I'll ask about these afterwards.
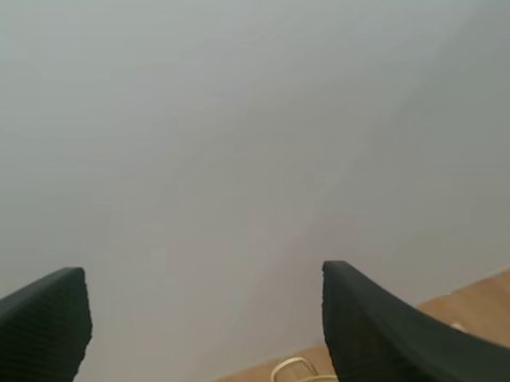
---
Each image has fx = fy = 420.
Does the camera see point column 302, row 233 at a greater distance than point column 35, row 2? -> Yes.
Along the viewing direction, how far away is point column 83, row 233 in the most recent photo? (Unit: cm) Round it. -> Approx. 47 centimetres.
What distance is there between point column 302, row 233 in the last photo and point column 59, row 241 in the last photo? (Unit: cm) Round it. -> Approx. 29 centimetres.
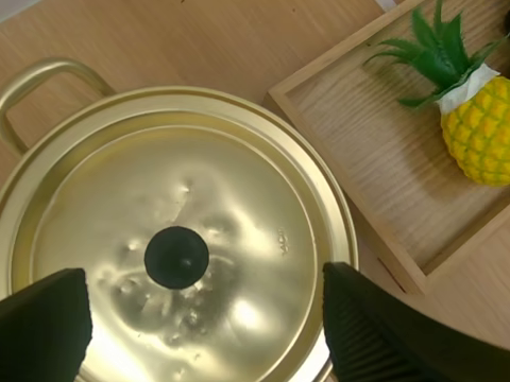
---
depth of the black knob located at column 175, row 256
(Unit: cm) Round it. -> Approx. 18 centimetres.
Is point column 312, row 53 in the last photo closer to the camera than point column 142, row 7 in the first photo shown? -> Yes.
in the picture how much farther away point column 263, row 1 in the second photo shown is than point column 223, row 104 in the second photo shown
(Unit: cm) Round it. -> Approx. 10 centimetres.
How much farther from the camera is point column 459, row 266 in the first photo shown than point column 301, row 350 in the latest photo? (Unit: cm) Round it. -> 43 centimetres.
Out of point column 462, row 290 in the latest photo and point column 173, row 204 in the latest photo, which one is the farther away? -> Point column 462, row 290 in the latest photo.
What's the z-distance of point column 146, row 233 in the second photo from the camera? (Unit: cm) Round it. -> Approx. 19 centimetres.
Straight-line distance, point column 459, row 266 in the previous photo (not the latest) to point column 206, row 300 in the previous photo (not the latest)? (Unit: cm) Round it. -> Approx. 38 centimetres.
